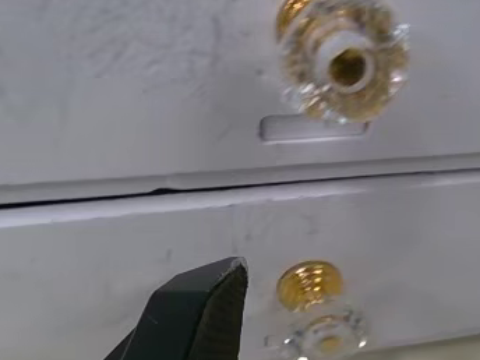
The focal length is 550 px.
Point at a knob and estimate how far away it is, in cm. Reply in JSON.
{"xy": [341, 38], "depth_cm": 7.8}
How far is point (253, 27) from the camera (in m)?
0.08
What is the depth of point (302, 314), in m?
0.12
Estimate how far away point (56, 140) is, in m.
0.09
